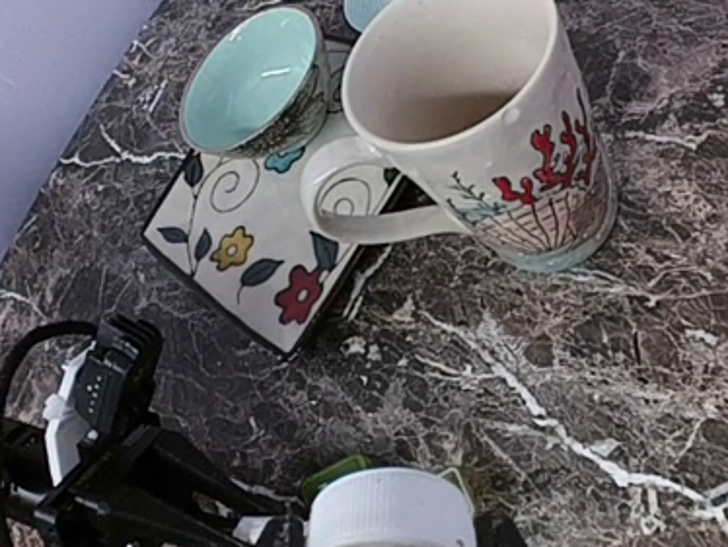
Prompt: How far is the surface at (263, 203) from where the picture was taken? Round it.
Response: I'd estimate 0.46 m.

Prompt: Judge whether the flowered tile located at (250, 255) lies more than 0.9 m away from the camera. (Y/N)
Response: N

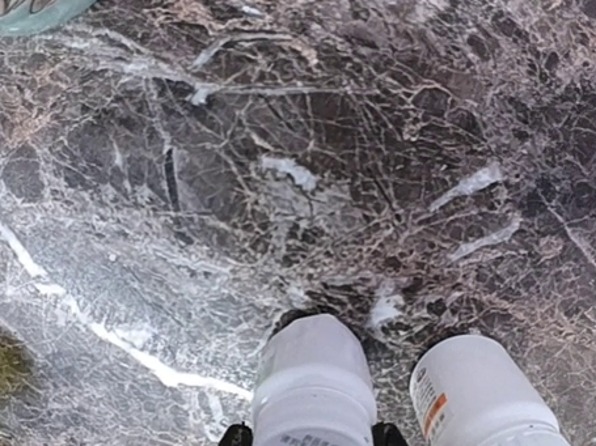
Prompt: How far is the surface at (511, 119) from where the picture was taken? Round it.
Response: I'd estimate 0.11 m.

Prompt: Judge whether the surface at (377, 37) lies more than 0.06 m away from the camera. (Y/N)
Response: Y

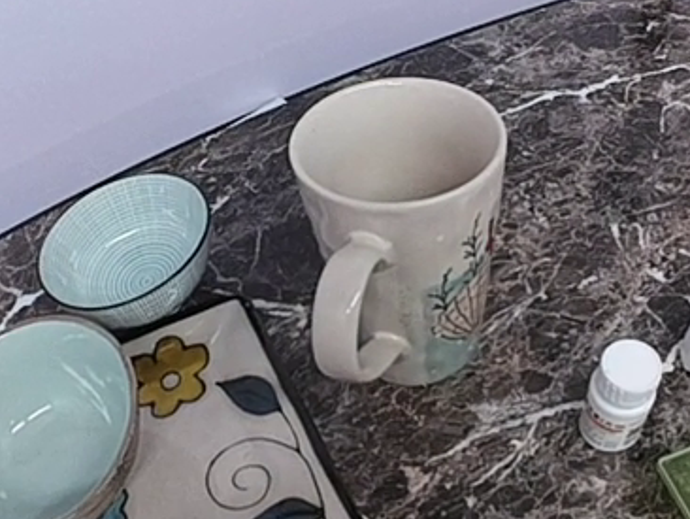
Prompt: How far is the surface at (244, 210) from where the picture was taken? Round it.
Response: I'd estimate 0.46 m.

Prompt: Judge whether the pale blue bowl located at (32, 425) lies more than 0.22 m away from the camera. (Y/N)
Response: Y

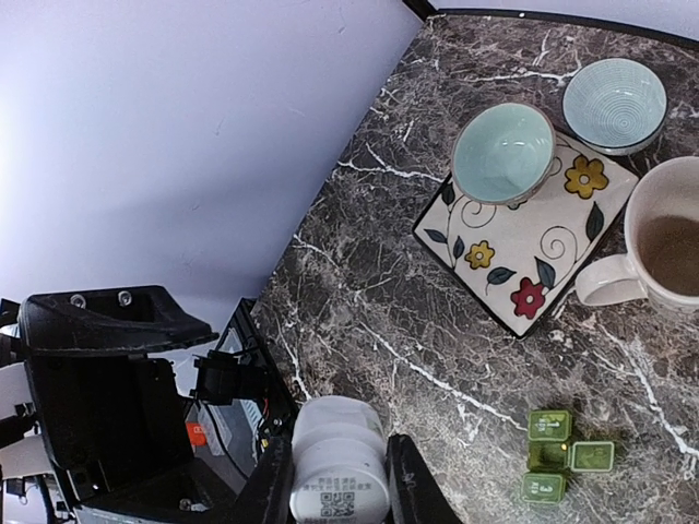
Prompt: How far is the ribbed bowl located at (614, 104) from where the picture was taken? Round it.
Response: I'd estimate 0.29 m.

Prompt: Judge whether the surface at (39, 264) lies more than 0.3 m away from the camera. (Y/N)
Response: Y

